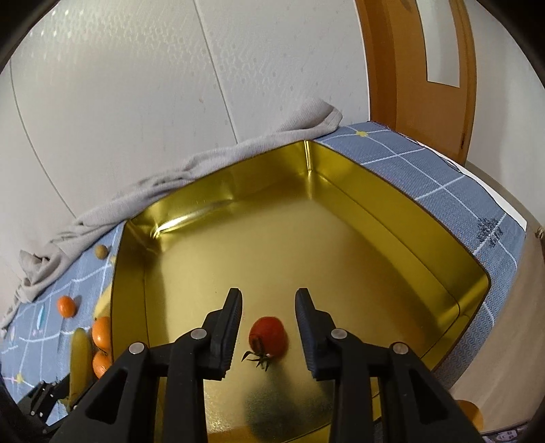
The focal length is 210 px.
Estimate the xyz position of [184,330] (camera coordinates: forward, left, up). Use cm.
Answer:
(17.2, 7.8, -8.7)

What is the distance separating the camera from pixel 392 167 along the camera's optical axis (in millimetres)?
278

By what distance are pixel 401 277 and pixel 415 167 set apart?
0.225 meters

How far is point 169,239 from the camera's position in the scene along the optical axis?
10.32 inches

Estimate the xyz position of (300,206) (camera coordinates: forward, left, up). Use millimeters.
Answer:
(254, -40, 38)

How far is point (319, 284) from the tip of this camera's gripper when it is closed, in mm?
68

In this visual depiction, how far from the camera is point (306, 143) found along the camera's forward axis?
269mm

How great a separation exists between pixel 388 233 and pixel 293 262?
0.108 m

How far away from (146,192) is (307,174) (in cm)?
27.1

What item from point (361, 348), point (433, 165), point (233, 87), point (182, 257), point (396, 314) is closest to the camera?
point (361, 348)

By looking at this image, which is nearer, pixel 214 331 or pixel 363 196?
pixel 214 331

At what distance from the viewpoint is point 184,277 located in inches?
8.47

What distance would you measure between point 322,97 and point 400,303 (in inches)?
17.02

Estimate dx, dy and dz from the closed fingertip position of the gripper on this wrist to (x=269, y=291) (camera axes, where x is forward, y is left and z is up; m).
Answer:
(0.057, 0.000, -0.013)

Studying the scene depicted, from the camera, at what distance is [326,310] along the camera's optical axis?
0.532 feet

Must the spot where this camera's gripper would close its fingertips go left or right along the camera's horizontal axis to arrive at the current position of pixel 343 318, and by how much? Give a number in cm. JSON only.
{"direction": "right", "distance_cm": 6.0}

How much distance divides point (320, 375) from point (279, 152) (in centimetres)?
26.6

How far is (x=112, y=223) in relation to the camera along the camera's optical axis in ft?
1.049

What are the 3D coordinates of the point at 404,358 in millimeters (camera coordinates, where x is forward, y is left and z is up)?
(53, -49, -43)

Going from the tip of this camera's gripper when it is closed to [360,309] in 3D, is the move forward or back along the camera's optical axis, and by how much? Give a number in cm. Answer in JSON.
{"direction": "forward", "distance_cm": 2.6}

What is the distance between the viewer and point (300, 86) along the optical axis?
13.69 inches

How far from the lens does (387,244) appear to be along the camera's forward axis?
7.45 inches

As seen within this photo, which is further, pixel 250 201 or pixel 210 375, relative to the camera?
pixel 250 201

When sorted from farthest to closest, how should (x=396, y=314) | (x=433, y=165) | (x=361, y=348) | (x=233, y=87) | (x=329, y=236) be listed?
(x=233, y=87), (x=433, y=165), (x=329, y=236), (x=396, y=314), (x=361, y=348)

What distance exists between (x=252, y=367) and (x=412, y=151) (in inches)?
16.70

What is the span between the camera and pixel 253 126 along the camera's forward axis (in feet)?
1.230

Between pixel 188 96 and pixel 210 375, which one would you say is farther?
pixel 188 96
